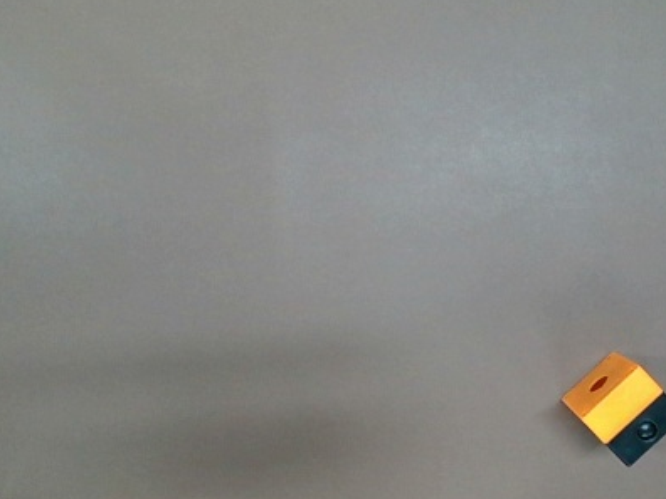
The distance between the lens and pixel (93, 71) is 65.8 cm.
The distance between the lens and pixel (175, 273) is 65.8 cm.
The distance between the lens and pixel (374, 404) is 64.4 cm.
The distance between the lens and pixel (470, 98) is 62.4 cm.
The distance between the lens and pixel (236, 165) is 64.9 cm.
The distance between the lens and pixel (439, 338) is 63.6 cm.
